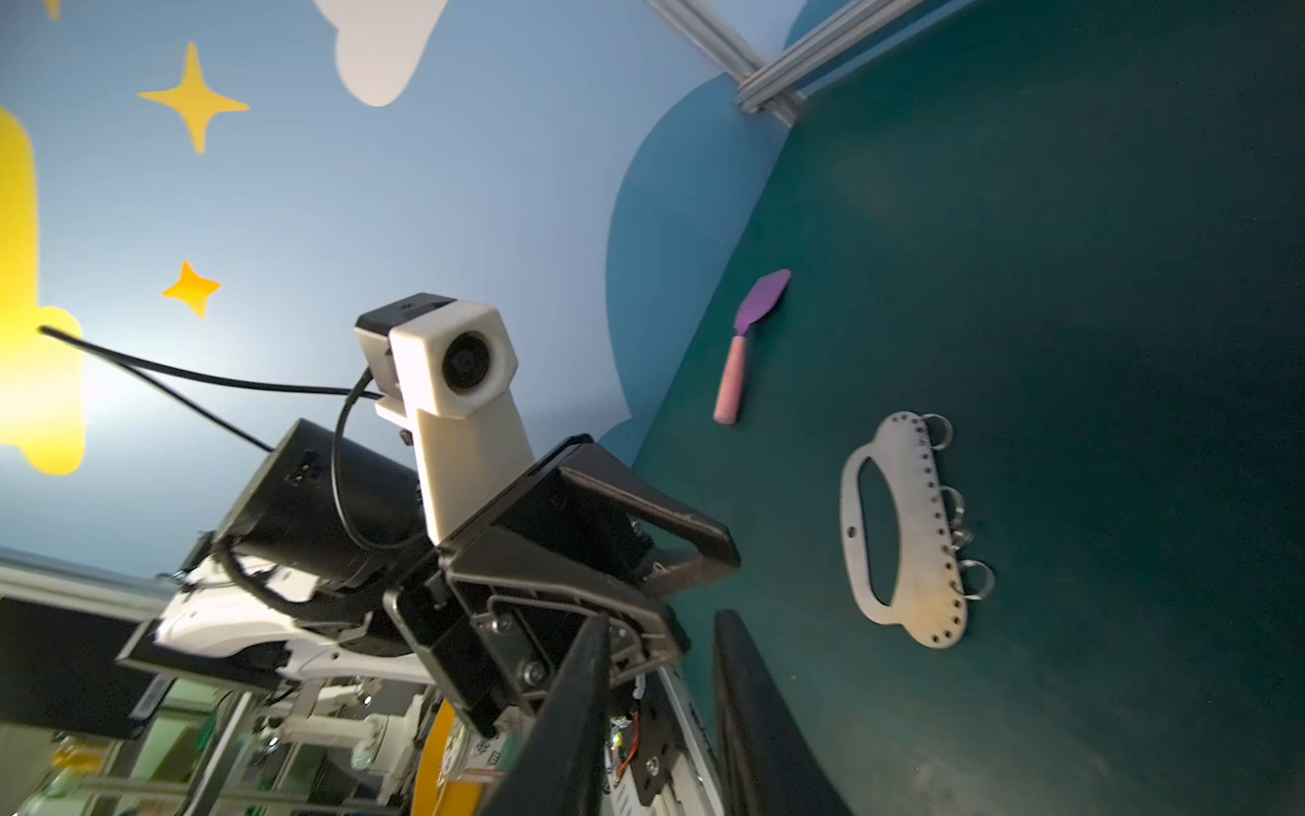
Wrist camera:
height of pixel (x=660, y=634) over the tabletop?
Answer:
Roughly 227 millimeters
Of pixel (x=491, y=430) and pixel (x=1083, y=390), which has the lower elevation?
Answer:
Pixel (x=1083, y=390)
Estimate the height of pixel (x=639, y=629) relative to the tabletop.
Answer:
Roughly 231 millimeters
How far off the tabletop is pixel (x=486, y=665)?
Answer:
Roughly 257 millimeters
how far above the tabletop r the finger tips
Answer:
Roughly 251 millimeters
